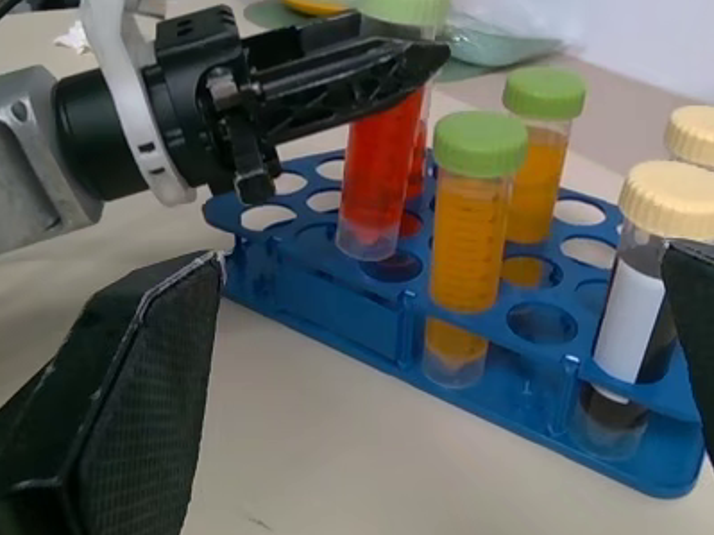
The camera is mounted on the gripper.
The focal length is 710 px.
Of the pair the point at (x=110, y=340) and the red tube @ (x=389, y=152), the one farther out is the red tube @ (x=389, y=152).
